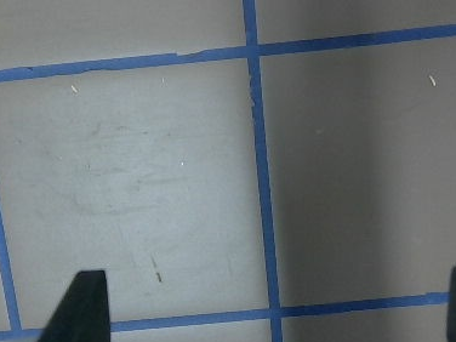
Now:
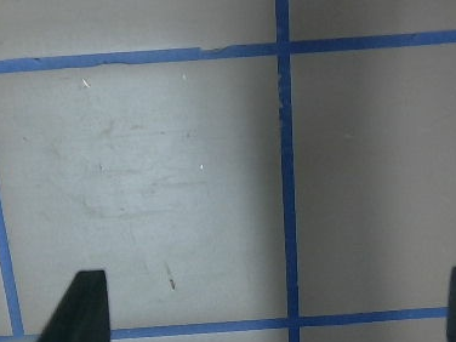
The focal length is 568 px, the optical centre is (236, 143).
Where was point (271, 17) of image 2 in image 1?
[240, 23]
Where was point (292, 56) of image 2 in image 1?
[261, 58]
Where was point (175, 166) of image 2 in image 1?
[157, 164]
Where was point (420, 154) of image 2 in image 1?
[386, 146]
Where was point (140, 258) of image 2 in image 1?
[127, 253]
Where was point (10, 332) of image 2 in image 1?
[8, 328]
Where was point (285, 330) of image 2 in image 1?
[267, 321]
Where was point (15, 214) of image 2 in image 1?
[11, 212]
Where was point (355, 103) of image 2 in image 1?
[322, 100]
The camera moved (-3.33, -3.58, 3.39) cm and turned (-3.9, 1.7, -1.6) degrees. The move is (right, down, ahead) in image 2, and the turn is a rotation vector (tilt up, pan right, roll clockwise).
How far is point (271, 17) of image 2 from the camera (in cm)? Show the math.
Match in image 1: (240, 23)
Lens distortion: small
With the camera's turn undone = (240, 23) rotated by (3.9, -1.7, 1.6) degrees = (227, -18)
Parallax in x = 227 - 271 = -44 px
Pixels from centre = 227 - 236 = -9 px
Depth = (focal length * move right - pixels from centre * move ahead) / parallax = (568 * (-3.33) - (-9) * 3.39) / (-44) = (-1891.44 - (-30.51)) / (-44) = -1860.93 / (-44) = 42.3 cm
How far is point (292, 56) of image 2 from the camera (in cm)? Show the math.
Match in image 1: (261, 58)
Lens distortion: small
With the camera's turn undone = (261, 58) rotated by (3.9, -1.7, 1.6) degrees = (247, 19)
Parallax in x = 247 - 292 = -45 px
Pixels from centre = 247 - 236 = 11 px
Depth = (focal length * move right - pixels from centre * move ahead) / parallax = (568 * (-3.33) - 11 * 3.39) / (-45) = (-1891.44 - 37.29) / (-45) = -1928.73 / (-45) = 42.9 cm
